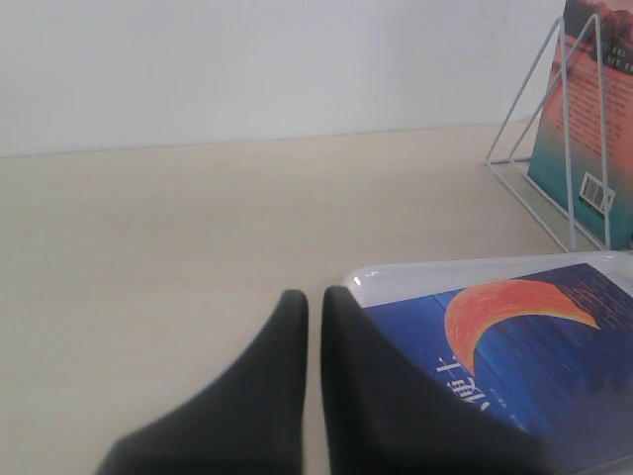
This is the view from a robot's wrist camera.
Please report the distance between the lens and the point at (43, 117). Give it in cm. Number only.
62
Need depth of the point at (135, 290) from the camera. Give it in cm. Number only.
42
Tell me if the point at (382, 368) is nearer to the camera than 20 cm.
Yes.
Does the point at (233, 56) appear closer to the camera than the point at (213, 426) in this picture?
No.
